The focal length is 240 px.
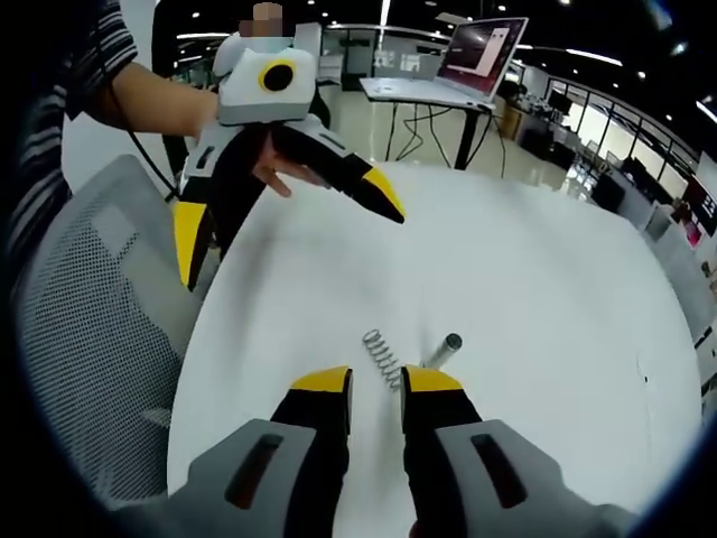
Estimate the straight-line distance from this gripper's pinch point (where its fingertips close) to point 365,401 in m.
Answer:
0.047

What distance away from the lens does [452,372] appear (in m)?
0.171

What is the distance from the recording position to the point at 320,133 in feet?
0.582

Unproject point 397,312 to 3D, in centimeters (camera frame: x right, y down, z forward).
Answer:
(2.6, 4.2, 20.9)

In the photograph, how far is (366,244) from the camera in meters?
0.268

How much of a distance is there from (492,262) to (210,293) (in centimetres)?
32.2

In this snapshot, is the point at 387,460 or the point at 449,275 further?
the point at 449,275

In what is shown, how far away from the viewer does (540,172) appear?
297.9 cm

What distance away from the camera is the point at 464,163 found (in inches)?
25.51

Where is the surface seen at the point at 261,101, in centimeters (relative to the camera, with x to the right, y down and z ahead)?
(-7.8, -12.1, 13.1)

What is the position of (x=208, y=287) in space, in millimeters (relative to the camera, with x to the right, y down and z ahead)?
(-178, 25, 222)

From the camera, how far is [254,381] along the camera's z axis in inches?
6.09

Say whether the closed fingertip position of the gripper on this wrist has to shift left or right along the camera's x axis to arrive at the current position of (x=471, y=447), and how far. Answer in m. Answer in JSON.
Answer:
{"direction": "right", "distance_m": 0.024}

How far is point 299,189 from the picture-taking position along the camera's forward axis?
13.64 inches

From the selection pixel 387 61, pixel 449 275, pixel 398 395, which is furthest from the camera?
pixel 387 61

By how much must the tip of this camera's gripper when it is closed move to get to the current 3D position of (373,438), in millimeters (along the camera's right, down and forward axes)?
(0, 60, 8)

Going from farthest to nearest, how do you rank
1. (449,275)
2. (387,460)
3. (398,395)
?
(449,275) → (398,395) → (387,460)

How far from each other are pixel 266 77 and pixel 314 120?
0.070 m

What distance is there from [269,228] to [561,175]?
513.3 cm

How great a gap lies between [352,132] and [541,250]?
2.845 m

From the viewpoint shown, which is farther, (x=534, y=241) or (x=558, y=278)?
(x=534, y=241)

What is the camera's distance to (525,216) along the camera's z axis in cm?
34.6

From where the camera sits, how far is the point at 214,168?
0.119 metres

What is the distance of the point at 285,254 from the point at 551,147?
5.416 meters

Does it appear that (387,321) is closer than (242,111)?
No

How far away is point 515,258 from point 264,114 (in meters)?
0.320

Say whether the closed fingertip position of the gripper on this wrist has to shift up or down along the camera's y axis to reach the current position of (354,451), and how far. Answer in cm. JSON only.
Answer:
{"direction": "down", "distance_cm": 6.6}
